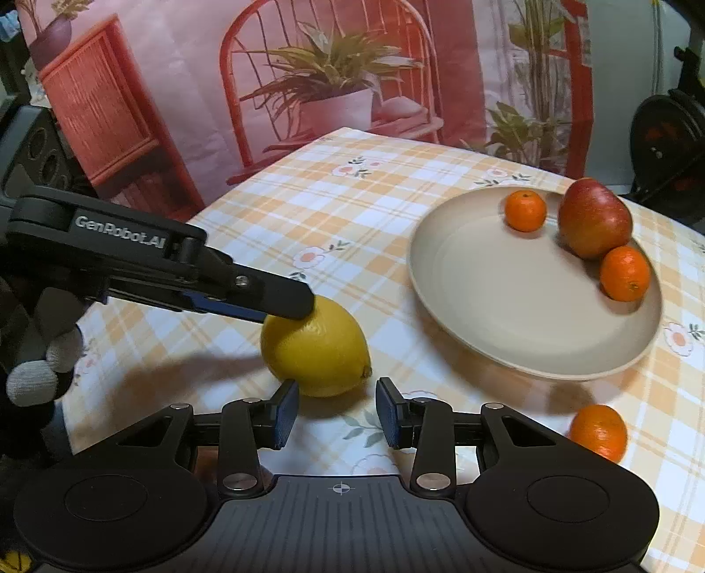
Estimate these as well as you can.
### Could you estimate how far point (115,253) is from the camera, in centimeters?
roughly 9.0 cm

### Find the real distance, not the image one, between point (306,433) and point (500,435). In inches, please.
roughly 5.2 in

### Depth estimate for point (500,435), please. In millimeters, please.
roughly 71 mm

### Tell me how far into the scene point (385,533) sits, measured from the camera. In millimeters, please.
roughly 44 mm

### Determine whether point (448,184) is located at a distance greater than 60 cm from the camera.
no

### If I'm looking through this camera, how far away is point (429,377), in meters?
roughly 0.188 m

